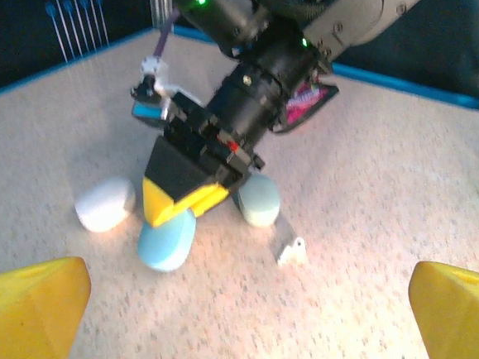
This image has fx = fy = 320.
Operator: Can I get the width of the white rounded case @ 104,204?
a: 1.6 inches
b: 3.3 inches
c: 2.3 inches
Robot: c
Operator: Compute the depth of the white rounded case @ 104,204 in camera coordinates.
a: 12.0 inches
b: 57.5 inches
c: 26.2 inches
d: 5.5 inches
Robot: a
Operator: Work out how far the pale green rounded case @ 259,199 is from the camera's viewpoint.
a: 12.8 inches
b: 2.9 inches
c: 26.7 inches
d: 6.1 inches
Robot: a
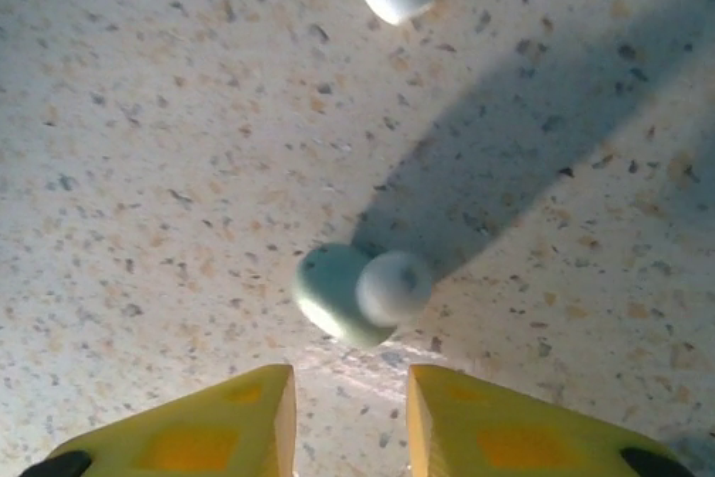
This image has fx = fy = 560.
Operator: Can I get the width of the pale earbud @ 362,293?
Robot: 0.5 inches
Operator: Compute the depth of the pale earbud @ 362,293 in camera coordinates.
a: 8.5 inches
b: 3.9 inches
c: 18.8 inches
Robot: b
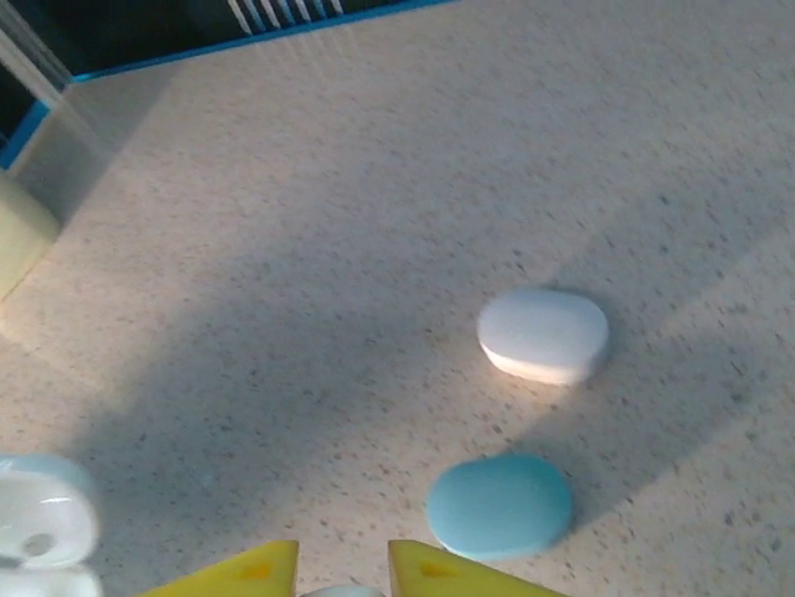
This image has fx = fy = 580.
Operator: Can I get the width of the closed white case @ 543,335?
a: 1.4 inches
b: 2.3 inches
Robot: b
Operator: Compute the depth of the closed white case @ 543,335 in camera coordinates.
a: 6.0 inches
b: 10.3 inches
c: 17.9 inches
d: 31.1 inches
Robot: b
